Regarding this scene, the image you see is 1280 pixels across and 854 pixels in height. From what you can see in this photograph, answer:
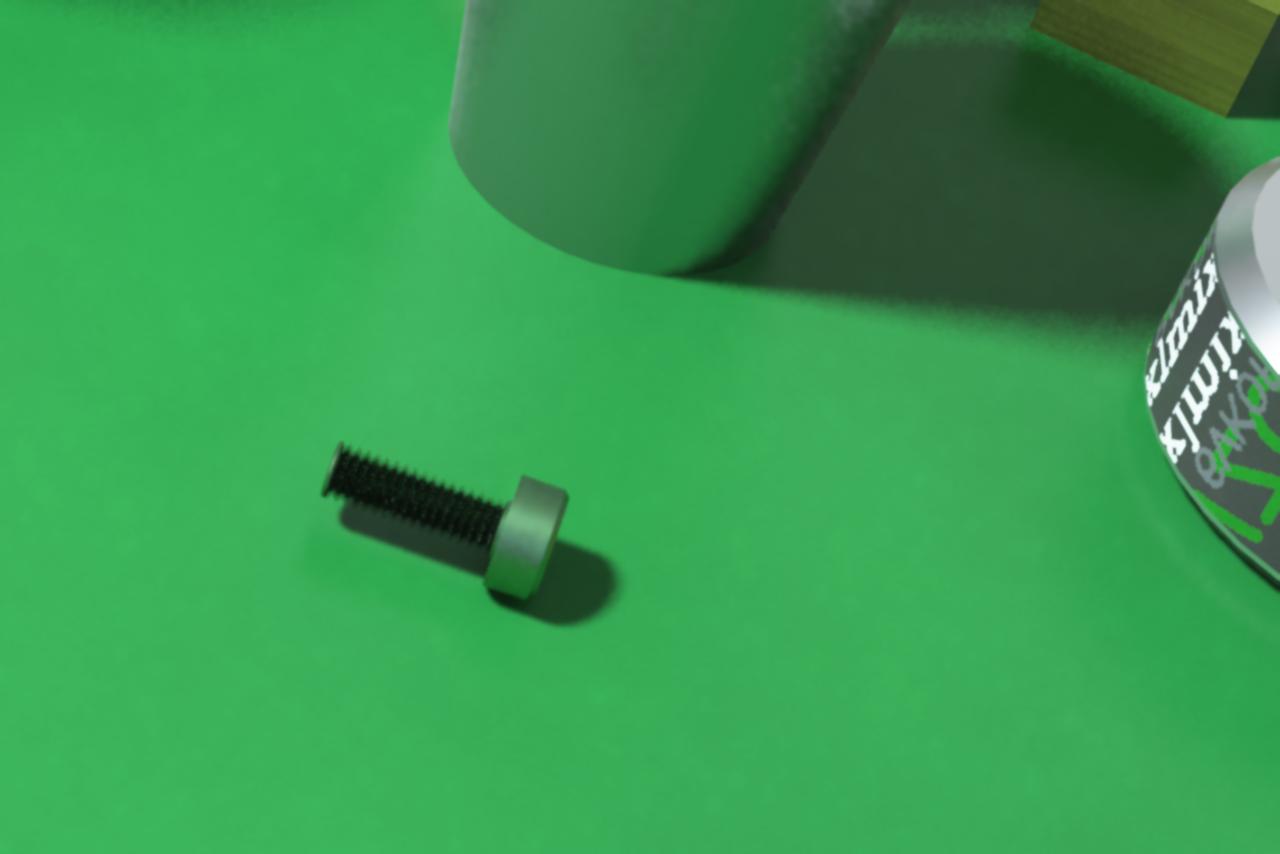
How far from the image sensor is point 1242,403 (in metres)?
0.43

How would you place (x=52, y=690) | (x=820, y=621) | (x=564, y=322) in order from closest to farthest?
(x=52, y=690) → (x=820, y=621) → (x=564, y=322)

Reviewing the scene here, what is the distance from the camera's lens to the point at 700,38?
1.360 ft

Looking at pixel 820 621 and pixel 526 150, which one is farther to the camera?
pixel 526 150

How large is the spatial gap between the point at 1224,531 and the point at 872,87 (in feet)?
0.35

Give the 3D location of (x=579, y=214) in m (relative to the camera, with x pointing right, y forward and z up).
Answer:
(-0.009, 0.442, 0.031)

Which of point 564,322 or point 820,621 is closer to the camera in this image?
point 820,621

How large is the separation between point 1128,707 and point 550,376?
0.09 m

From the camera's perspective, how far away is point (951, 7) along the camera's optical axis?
1.739 feet

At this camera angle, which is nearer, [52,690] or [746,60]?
[52,690]

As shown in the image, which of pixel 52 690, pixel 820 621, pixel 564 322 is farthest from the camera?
pixel 564 322

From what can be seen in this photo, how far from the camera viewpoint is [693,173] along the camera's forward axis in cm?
43.4

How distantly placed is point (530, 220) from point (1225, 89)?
5.68 inches

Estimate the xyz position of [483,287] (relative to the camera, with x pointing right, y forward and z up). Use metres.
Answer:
(-0.022, 0.437, 0.020)

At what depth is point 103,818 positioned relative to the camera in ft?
1.14

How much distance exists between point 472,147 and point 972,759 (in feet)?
0.40

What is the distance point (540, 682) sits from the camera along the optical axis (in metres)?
0.38

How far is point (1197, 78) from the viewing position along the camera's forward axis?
1.728 feet

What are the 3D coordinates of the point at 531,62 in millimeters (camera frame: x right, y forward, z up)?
(-15, 429, 51)

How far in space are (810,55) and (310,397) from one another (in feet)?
0.28

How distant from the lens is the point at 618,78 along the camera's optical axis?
422 mm

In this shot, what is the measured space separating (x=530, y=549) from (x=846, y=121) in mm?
138

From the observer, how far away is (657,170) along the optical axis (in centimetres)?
43.3
